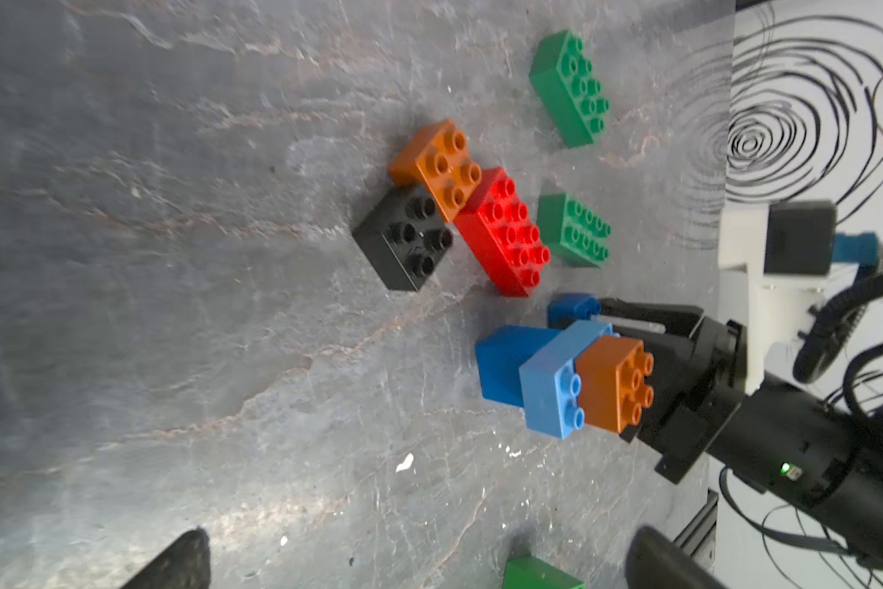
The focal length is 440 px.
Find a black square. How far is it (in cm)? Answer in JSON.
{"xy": [404, 238], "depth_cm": 17.8}
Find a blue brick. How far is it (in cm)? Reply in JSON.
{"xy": [547, 373], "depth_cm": 19.8}
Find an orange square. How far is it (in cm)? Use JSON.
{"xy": [616, 365], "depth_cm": 19.3}
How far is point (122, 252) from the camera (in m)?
0.127
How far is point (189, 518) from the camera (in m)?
0.143
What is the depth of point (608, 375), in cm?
19.4
